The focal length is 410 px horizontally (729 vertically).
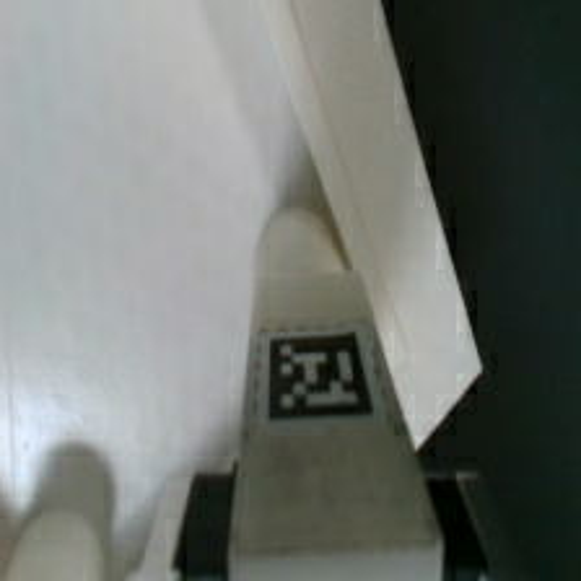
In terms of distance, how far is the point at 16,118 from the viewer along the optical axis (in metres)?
0.125

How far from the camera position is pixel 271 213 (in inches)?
5.65

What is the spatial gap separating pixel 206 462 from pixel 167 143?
0.071 meters

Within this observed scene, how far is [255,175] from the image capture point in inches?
5.51

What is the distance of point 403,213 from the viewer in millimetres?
124

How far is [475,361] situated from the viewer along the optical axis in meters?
0.142

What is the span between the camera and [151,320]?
145 millimetres

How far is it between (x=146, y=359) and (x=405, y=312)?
9.1 cm

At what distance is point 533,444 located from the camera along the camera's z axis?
0.626 feet

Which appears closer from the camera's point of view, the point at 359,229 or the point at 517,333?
the point at 359,229

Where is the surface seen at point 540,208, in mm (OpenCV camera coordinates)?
(98, -17, 163)

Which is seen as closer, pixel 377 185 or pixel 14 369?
pixel 377 185

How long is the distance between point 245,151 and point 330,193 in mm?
34

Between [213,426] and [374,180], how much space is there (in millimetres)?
81

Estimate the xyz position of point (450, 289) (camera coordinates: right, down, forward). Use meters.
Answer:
(0.050, 0.001, 0.133)

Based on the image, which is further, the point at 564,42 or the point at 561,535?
the point at 561,535

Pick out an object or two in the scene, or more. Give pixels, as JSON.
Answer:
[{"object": "leg", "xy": [320, 390]}]

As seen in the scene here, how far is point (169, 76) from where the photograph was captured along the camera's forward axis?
0.424 ft
